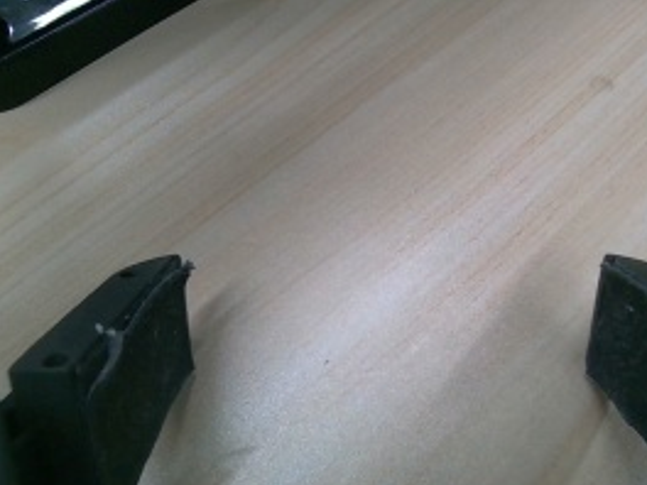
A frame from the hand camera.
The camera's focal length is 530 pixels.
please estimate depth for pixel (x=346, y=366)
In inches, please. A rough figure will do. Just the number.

4

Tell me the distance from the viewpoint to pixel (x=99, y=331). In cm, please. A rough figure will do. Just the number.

7

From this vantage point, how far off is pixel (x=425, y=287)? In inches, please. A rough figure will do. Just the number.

4

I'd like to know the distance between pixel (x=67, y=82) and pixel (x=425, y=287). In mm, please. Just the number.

107

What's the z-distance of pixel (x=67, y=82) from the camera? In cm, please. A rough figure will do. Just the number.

14

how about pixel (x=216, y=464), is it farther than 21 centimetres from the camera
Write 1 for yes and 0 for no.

0

